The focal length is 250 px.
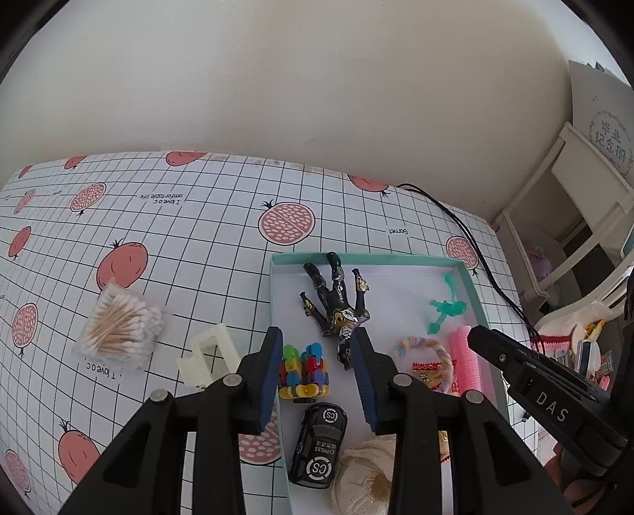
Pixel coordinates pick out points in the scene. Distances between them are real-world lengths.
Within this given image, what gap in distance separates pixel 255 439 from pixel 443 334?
0.712ft

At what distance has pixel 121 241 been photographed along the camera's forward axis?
224mm

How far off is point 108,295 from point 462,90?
21.86 inches

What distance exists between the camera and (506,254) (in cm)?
42.1

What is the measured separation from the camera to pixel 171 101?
321mm

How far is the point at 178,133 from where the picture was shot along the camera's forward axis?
37.5 centimetres

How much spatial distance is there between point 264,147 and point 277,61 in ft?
0.539

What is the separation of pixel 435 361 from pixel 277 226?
229mm

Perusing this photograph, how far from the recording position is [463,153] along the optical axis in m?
0.382

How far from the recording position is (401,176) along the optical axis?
17.41 inches

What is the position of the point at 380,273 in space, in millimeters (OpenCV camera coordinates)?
(69, 17, 261)

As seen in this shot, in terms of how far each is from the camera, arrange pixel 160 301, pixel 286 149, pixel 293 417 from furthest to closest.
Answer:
pixel 286 149 → pixel 160 301 → pixel 293 417

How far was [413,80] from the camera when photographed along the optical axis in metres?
0.295

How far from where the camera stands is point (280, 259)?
22.2cm

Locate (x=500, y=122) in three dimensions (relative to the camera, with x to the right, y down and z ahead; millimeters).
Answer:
(343, -260, 313)

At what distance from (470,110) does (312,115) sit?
0.924ft

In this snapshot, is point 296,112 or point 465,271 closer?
point 465,271

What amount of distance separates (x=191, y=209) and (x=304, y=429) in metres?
0.266

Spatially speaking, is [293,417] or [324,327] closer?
[293,417]

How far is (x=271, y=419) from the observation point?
0.539ft

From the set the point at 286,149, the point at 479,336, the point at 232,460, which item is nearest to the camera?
the point at 232,460

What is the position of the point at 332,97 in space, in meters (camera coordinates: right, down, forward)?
(0.025, -0.259, 0.336)
